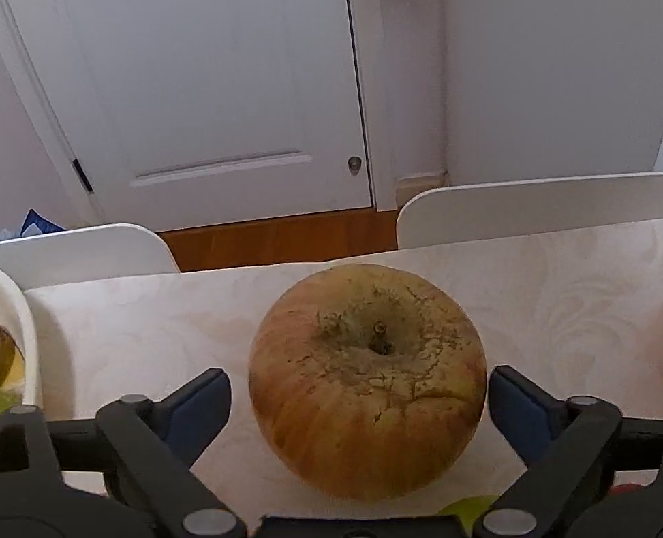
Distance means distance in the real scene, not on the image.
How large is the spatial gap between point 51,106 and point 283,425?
1.273m

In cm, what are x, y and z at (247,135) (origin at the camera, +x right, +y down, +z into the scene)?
(-20.6, -32.3, 119.4)

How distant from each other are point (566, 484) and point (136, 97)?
1.225 m

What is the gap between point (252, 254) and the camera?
1.326 meters

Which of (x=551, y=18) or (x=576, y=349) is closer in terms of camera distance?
(x=576, y=349)

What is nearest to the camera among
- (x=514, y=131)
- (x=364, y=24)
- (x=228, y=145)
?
(x=514, y=131)

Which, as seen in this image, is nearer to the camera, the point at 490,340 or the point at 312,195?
the point at 490,340

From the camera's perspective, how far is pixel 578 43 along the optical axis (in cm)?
36.7

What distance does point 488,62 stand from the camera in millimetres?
680

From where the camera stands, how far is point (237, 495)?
166 mm

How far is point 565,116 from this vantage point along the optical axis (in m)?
0.431

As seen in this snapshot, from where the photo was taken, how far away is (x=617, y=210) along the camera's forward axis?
20.8 centimetres

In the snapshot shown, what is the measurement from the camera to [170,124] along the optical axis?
1.161m

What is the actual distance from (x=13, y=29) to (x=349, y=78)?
81.6 centimetres

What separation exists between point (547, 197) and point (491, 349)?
71 millimetres

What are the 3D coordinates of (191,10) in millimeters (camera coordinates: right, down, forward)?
(-303, -540, 944)

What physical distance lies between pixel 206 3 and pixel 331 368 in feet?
3.389

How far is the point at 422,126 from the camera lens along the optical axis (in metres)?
1.180

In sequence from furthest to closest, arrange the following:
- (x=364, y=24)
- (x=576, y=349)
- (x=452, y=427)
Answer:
(x=364, y=24)
(x=576, y=349)
(x=452, y=427)

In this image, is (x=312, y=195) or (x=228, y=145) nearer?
(x=228, y=145)

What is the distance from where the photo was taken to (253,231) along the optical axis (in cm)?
138.6

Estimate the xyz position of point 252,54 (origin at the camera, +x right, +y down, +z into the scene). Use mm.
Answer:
(-177, -466, 1030)

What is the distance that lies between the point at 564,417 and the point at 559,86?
16.79 inches
